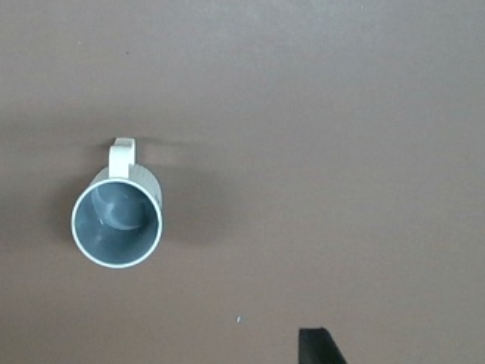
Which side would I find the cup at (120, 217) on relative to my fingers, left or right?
Left

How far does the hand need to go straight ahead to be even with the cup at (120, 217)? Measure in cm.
42.9 centimeters

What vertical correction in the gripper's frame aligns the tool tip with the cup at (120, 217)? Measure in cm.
Down 8.1 centimeters

